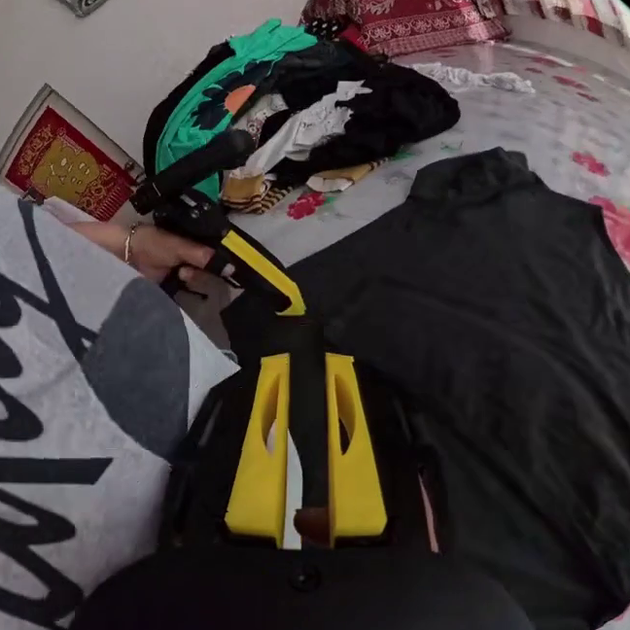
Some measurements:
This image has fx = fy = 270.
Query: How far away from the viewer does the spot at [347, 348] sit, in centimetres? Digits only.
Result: 31.3
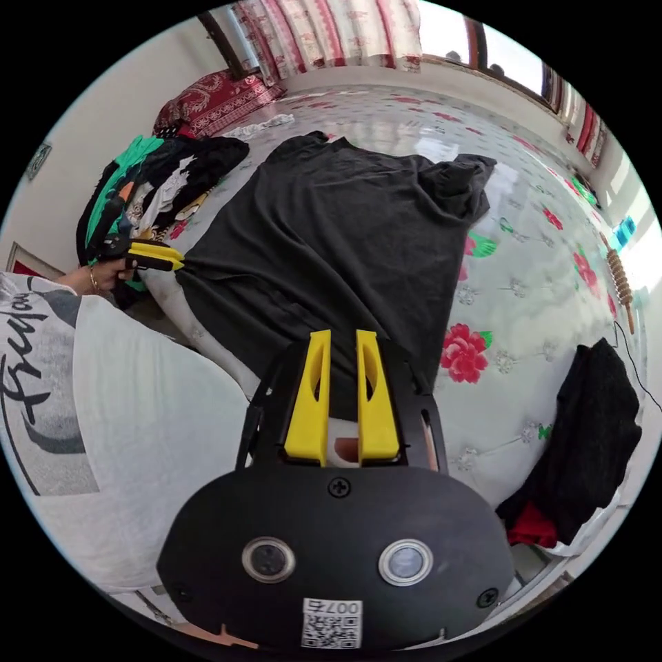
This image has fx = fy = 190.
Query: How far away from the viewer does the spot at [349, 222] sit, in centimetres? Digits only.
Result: 31.2
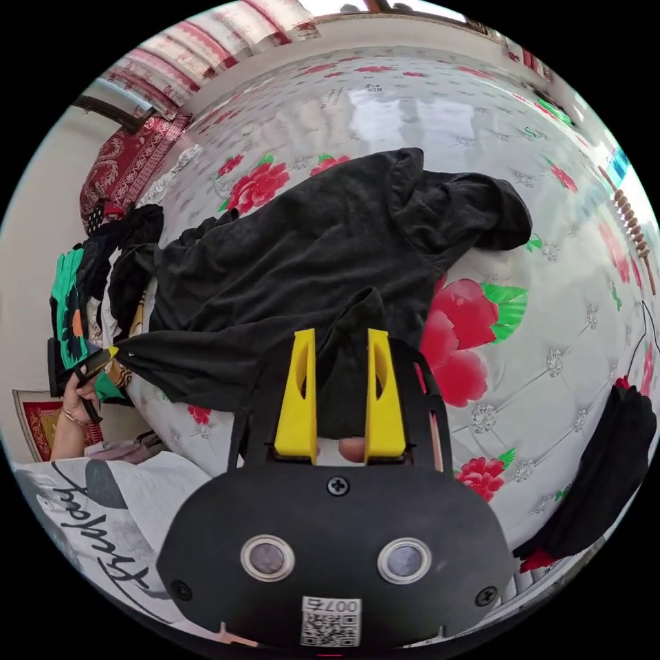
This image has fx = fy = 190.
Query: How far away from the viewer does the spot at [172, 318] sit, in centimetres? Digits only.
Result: 30.3
